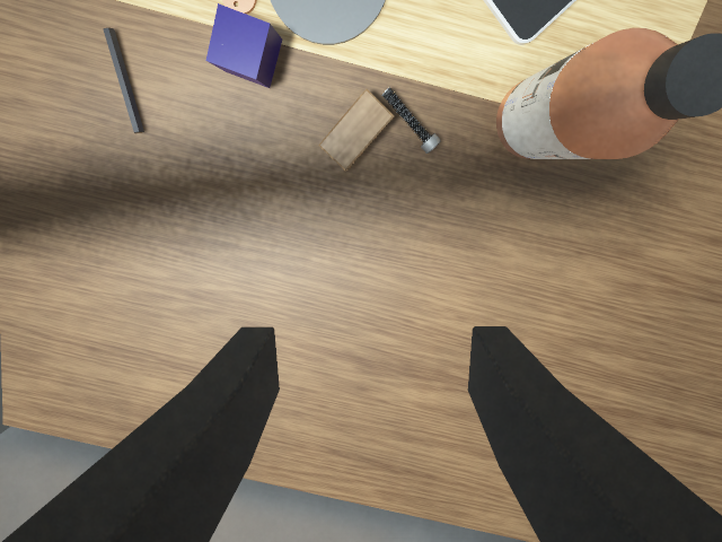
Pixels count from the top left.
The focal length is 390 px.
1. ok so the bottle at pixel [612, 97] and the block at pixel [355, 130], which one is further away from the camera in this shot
the block
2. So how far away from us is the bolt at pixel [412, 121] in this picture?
31.0 cm
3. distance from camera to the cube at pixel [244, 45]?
27.3 cm
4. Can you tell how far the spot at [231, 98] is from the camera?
31.9 cm
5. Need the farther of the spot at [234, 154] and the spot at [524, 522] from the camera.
the spot at [524, 522]
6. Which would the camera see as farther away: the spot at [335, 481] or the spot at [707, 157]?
the spot at [335, 481]
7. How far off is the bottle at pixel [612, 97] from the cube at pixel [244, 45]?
23.4 cm
